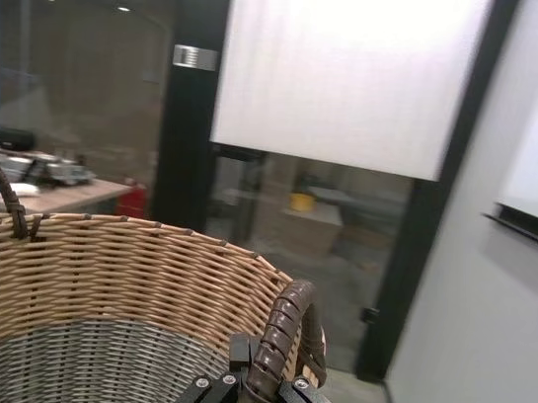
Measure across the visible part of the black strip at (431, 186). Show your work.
Physical size ≈ 13.6 cm
Endpoints: (416, 181), (449, 193)
Size in the image = √((449 − 416)² + (193 − 181)²) = 35 px
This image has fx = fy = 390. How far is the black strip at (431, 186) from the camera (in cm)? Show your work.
Distance = focal length × physical size / size in the image = 390 × 13.6 / 35 = 151.5 cm
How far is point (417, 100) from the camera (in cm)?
151.1
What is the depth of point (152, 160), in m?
2.006
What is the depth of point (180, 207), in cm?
193.7
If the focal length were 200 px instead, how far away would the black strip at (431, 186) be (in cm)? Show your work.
Distance = focal length × physical size / size in the image = 200 × 13.6 / 35 = 77.7 cm
